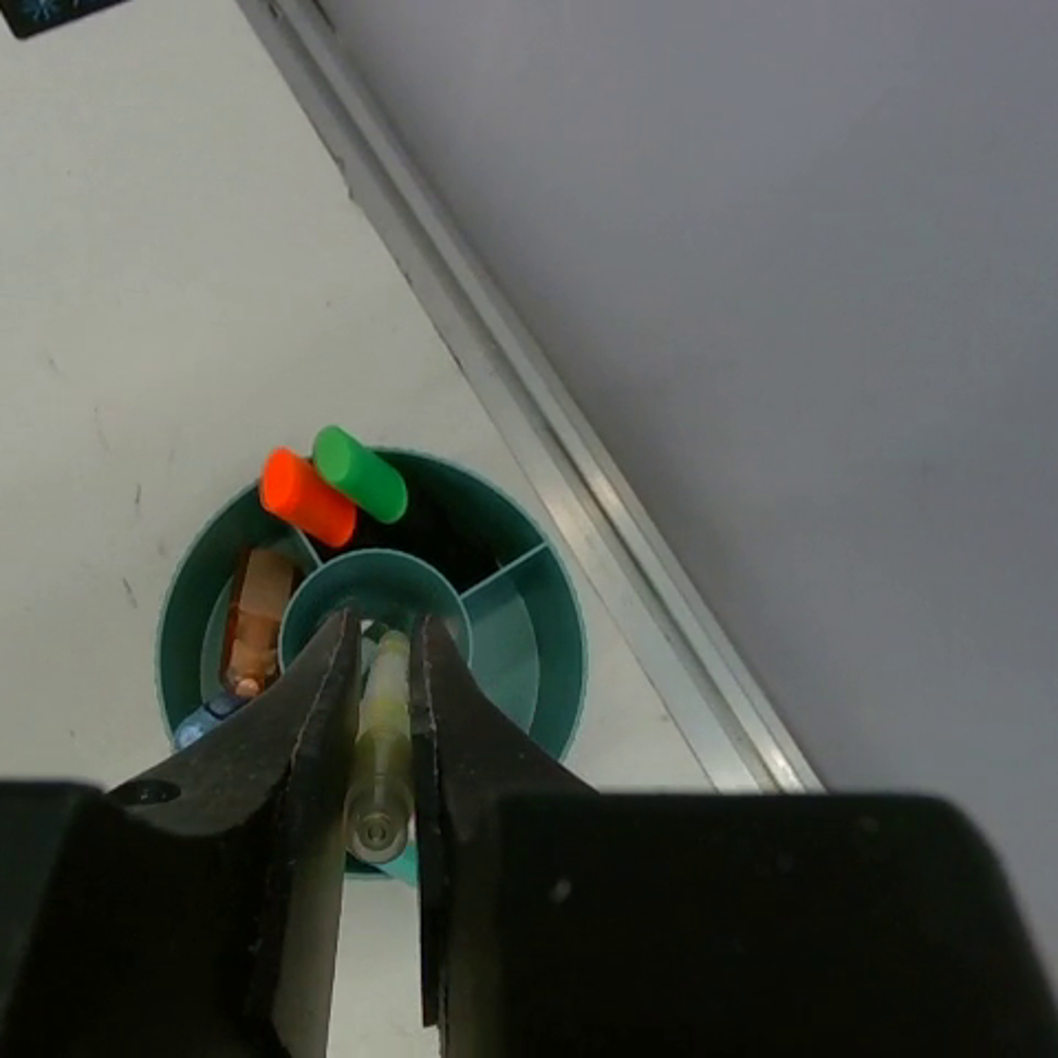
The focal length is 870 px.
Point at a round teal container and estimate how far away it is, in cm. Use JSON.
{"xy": [519, 622], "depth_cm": 35.6}
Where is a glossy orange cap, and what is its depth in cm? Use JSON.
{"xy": [298, 494], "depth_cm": 28.9}
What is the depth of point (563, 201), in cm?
38.7
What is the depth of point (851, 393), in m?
0.290
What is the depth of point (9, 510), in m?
0.393
